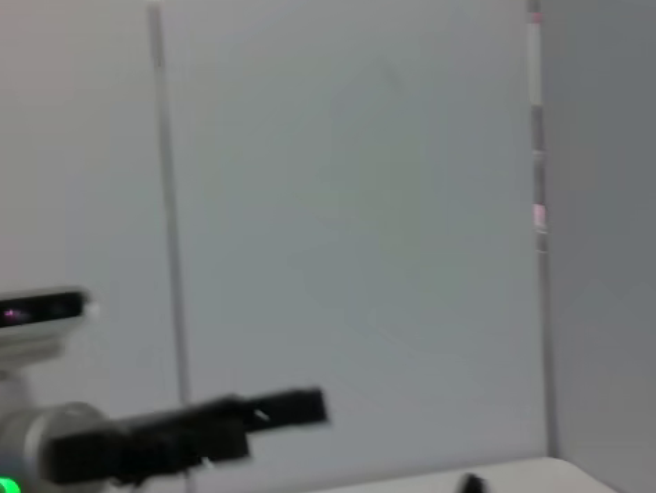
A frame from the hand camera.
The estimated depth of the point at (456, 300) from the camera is 86cm.
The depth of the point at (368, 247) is 83cm.
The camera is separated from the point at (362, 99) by 82cm.
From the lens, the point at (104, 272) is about 78cm away.
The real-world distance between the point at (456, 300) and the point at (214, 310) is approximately 25cm.
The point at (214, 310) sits 80cm from the camera.
